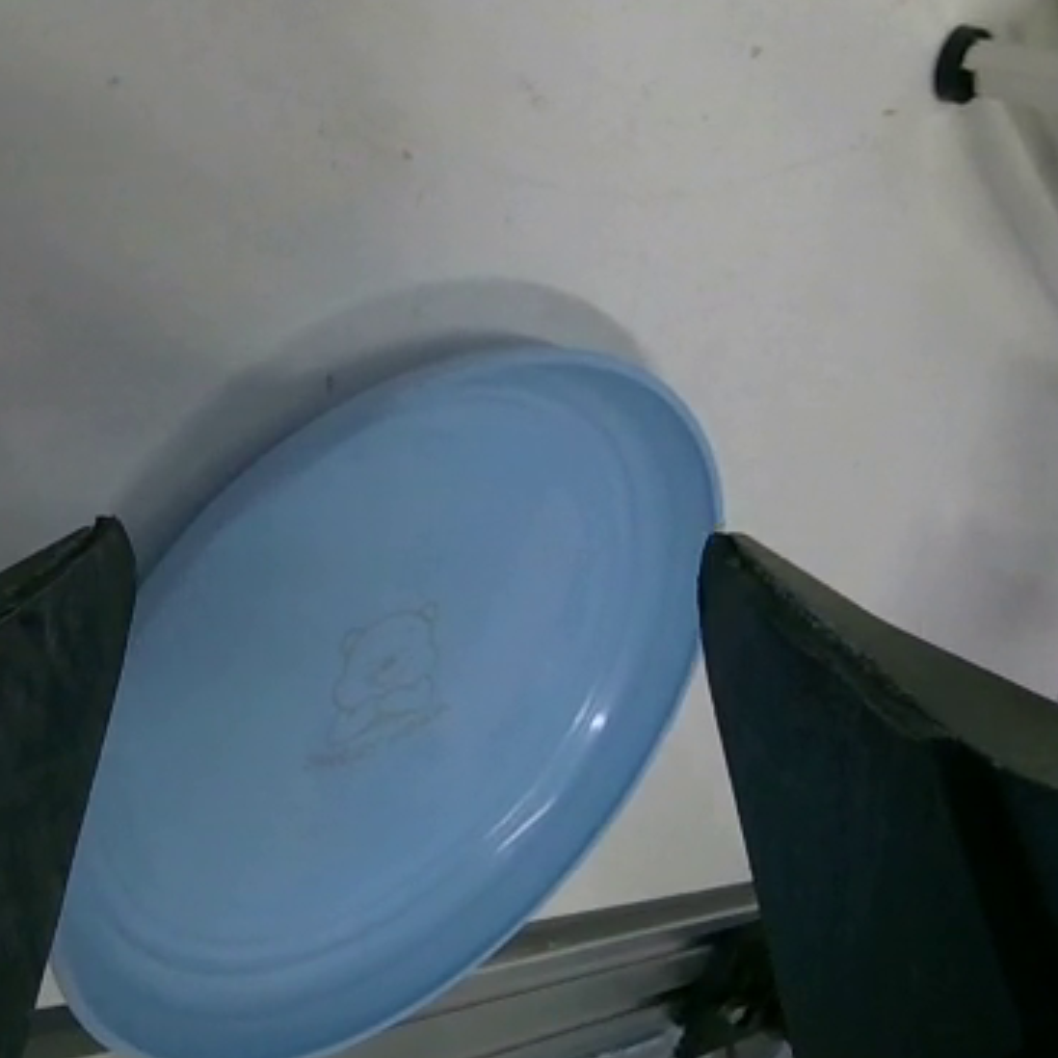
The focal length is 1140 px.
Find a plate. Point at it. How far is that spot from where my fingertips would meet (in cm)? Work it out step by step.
Where the fingertips would meet: pixel (410, 549), depth ~ 14.9 cm
Plate: pixel (411, 654), depth ~ 29.2 cm
Ahead = object depth - fingertip depth = 29.2 - 14.9 = 14.3 cm
Right of the fingertips ~ -0.5 cm
Down from the fingertips ~ 4.4 cm
Straight-line distance = sqrt(ahead**2 + right**2 + down**2) = sqrt(14.3**2 + (-0.5)**2 + 4.4**2) = 15.0 cm
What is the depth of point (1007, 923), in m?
0.067
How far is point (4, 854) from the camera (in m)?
0.110
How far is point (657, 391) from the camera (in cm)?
27.9
